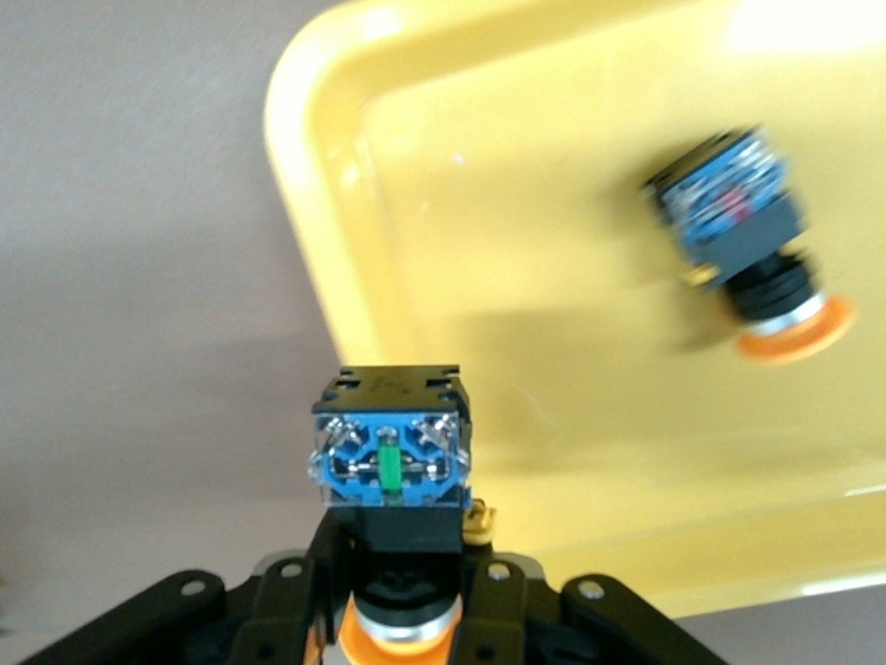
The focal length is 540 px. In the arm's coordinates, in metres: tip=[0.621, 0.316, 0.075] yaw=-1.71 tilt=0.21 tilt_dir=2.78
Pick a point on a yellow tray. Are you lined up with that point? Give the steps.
Yellow tray: at (554, 402)
Where the gripper would land: (411, 529)
Offset right in the image: about 0.056 m
Offset up in the image: about 0.007 m
Image right, in the arm's axes = (cos(yaw), sin(yaw)) = (cos(-1.71), sin(-1.71)) = (-0.139, -0.990)
Image up, in the arm's axes = (-sin(yaw), cos(yaw)) = (0.990, -0.139)
Move = offset right * image right + offset up * image up = 0.056 * (-0.139, -0.990) + 0.007 * (0.990, -0.139) = (-0.001, -0.056) m
Goal = tip + move = (0.621, 0.316) + (-0.001, -0.056) = (0.620, 0.260) m
Distance to move = sqrt((-0.001)^2 + (-0.056)^2) = 0.056 m
Lined up (within 0.02 m)? 0.056 >= 0.02, so no
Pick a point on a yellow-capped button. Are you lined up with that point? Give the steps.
Yellow-capped button: at (392, 464)
Where the gripper would land: (411, 529)
Offset right in the image: about -0.001 m
Offset up in the image: about 0.042 m
Image right, in the arm's axes = (cos(yaw), sin(yaw)) = (cos(-1.71), sin(-1.71)) = (-0.139, -0.990)
Image up, in the arm's axes = (-sin(yaw), cos(yaw)) = (0.990, -0.139)
Move = offset right * image right + offset up * image up = -0.001 * (-0.139, -0.990) + 0.042 * (0.990, -0.139) = (0.042, -0.005) m
Goal = tip + move = (0.621, 0.316) + (0.042, -0.005) = (0.663, 0.311) m
Distance to move = sqrt(0.042^2 + (-0.005)^2) = 0.042 m
Lined up (within 0.02 m)? 0.042 >= 0.02, so no
